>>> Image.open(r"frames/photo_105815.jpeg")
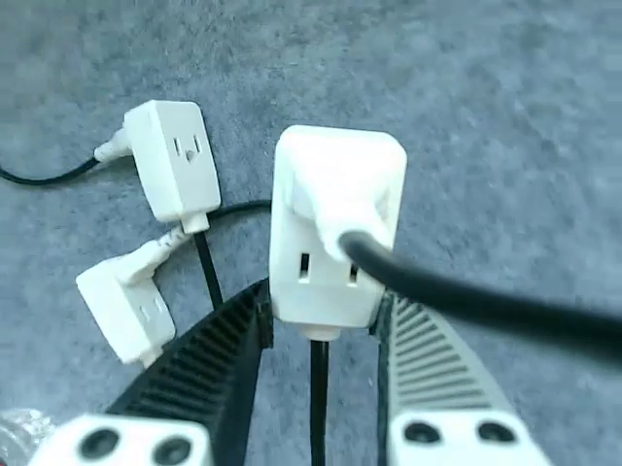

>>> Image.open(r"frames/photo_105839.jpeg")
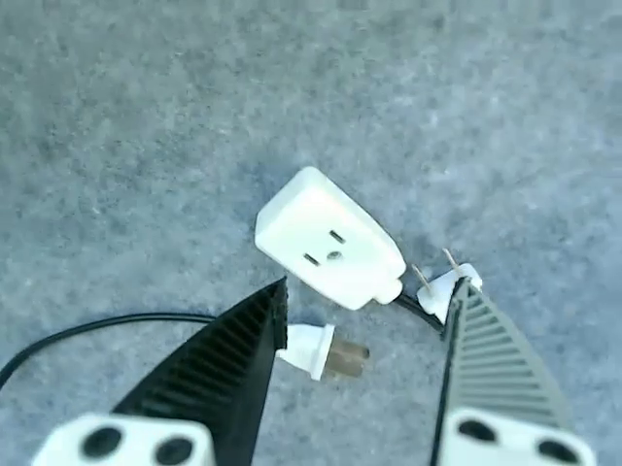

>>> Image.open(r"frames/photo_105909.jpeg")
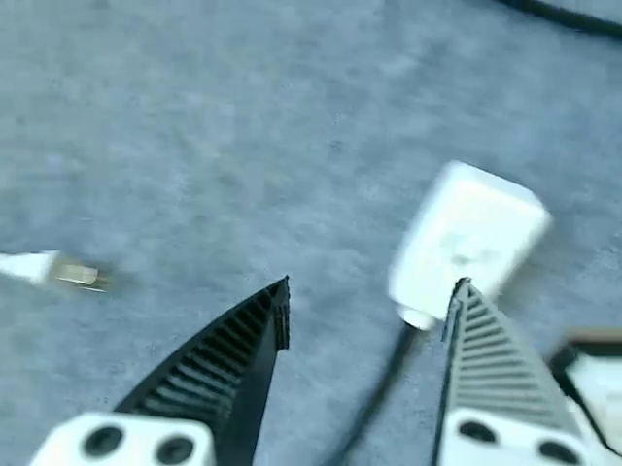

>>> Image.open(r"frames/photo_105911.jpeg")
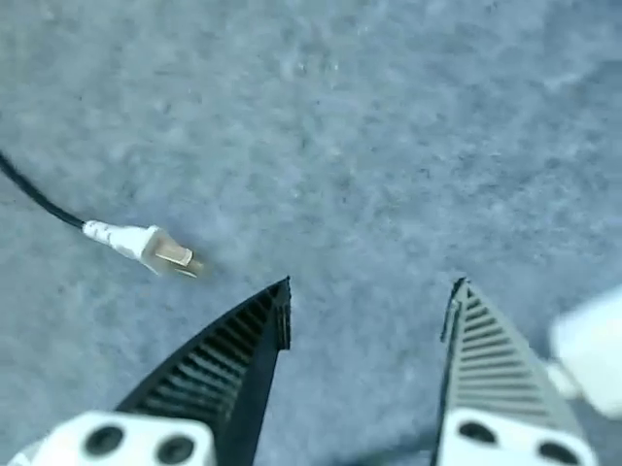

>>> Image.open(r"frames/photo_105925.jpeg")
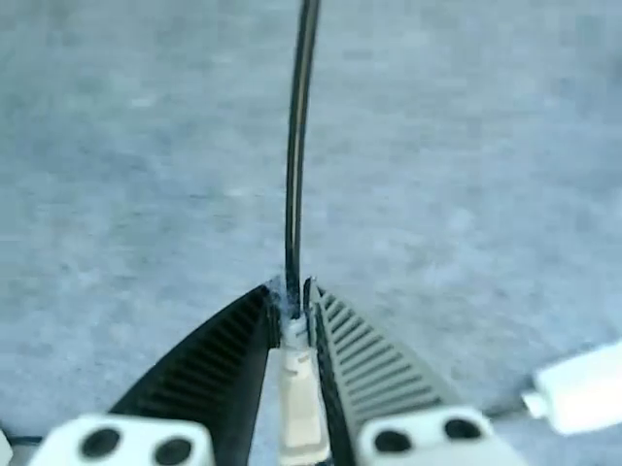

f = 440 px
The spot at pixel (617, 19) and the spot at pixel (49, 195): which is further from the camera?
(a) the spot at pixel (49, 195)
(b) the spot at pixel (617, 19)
a
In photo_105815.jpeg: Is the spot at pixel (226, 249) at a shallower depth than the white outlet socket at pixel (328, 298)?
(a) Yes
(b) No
b
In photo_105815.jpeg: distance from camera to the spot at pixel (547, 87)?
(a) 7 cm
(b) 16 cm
b
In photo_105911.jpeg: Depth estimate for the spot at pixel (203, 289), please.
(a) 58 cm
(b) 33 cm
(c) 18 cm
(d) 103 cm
c
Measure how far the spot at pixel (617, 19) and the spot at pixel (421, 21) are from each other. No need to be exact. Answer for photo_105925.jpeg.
6 cm
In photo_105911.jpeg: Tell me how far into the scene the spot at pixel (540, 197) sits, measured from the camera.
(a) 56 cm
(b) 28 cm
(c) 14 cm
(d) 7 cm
c
